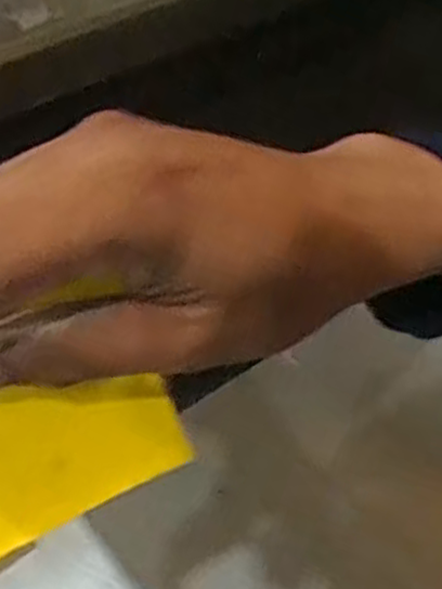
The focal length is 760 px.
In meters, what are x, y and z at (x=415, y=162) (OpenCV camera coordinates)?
(0.063, -0.043, 0.243)

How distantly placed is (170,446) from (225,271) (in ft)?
0.256

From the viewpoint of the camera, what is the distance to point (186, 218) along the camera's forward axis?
0.612ft

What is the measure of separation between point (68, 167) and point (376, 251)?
0.302 ft

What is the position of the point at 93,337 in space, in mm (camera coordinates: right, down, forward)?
(-33, 11, 203)

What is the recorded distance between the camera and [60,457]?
234mm

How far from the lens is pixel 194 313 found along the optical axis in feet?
0.659

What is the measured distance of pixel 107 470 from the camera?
24.2 centimetres

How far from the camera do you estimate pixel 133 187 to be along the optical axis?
0.182 metres

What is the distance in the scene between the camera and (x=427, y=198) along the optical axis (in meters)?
0.231

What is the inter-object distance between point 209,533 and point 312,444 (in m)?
0.190

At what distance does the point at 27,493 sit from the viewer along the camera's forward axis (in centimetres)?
23.4

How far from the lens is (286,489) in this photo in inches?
43.43

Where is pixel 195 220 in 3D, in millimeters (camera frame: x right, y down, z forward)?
(-6, -18, 188)

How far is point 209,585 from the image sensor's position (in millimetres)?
921
